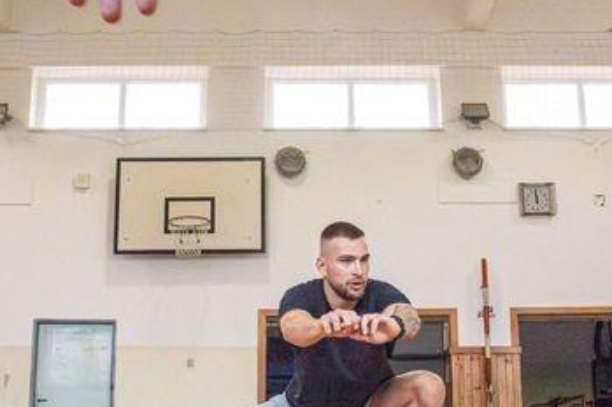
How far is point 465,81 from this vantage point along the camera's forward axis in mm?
10183

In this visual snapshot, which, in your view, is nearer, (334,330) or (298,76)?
(334,330)

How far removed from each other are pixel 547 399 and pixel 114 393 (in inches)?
237

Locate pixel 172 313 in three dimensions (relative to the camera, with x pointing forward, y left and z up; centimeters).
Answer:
(964, 141, -117)

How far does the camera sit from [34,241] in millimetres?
9895

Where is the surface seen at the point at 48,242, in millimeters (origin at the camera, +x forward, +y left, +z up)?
(9875, 2752, -430)

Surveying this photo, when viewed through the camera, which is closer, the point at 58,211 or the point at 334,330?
the point at 334,330

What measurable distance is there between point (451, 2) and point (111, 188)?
4.43m

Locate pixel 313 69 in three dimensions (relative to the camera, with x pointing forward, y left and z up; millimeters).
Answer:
(10328, -89, 1520)

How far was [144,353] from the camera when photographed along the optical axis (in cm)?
957

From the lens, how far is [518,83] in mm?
10354

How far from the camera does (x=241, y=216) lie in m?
9.68

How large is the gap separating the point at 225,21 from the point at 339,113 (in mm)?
1696

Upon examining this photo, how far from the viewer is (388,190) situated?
389 inches

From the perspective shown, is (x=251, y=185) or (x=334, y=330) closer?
(x=334, y=330)

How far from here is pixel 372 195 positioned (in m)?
9.86

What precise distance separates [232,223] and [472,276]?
2639mm

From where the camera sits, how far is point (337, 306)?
12.8 feet

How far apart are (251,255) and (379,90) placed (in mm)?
2443

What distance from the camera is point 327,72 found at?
1037 cm

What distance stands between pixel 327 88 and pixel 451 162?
5.50 feet
